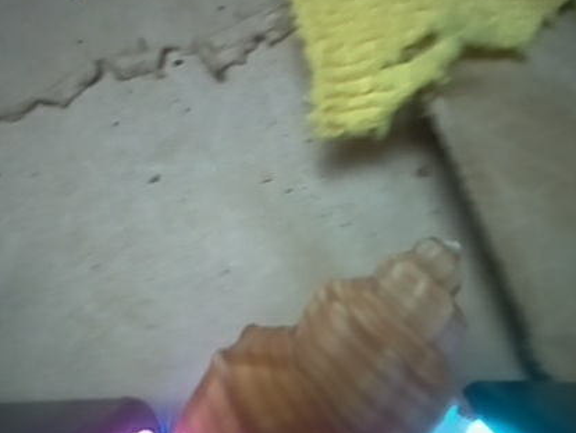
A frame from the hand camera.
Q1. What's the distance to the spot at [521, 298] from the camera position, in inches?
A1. 2.6 in

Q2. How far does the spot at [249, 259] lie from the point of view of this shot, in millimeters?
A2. 68 mm

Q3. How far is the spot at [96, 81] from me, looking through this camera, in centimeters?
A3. 7.4 cm

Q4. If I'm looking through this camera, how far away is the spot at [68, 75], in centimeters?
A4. 7.4 cm

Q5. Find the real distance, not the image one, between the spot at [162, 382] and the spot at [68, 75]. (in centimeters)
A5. 5.0 cm

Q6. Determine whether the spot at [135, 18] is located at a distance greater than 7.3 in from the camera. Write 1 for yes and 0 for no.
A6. 0

